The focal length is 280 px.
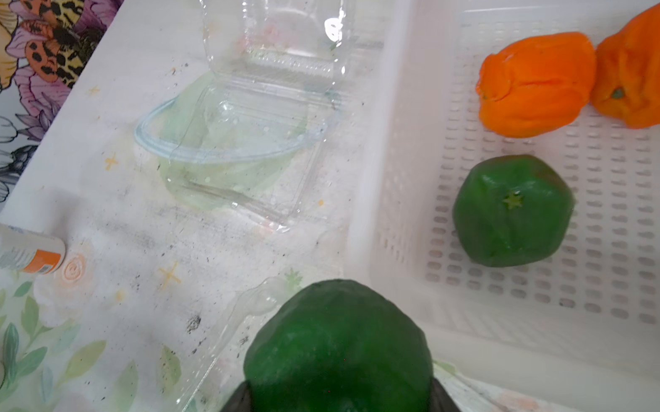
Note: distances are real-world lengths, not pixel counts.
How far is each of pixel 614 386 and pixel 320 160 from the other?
0.254 meters

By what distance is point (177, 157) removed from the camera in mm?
346

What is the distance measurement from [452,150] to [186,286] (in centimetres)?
28.8

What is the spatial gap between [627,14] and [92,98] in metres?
0.629

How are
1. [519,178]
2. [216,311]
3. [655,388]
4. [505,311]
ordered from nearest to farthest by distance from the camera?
1. [655,388]
2. [519,178]
3. [505,311]
4. [216,311]

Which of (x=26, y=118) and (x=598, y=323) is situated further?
(x=26, y=118)

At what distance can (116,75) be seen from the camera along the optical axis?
16.80 inches

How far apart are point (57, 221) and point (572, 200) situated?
0.530 metres

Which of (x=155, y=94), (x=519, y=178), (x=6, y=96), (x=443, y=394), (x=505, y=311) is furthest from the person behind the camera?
(x=6, y=96)

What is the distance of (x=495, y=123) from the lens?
0.720ft

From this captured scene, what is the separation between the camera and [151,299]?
0.291 metres

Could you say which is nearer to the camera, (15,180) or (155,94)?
(155,94)

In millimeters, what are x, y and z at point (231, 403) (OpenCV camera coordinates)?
(-28, 53, 78)

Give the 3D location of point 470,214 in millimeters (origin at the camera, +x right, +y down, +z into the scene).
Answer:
(96, 6, 190)

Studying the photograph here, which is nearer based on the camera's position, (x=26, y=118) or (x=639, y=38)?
(x=639, y=38)

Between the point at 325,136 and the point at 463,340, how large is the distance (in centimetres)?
23.0

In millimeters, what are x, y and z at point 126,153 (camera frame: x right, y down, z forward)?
(-258, -61, 371)

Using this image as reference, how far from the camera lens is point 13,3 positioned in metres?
0.435

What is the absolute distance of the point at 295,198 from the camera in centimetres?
28.9

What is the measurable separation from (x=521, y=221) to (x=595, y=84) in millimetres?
127

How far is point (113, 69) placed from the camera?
433 mm

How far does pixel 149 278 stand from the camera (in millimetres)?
300

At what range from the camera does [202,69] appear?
38.8 centimetres
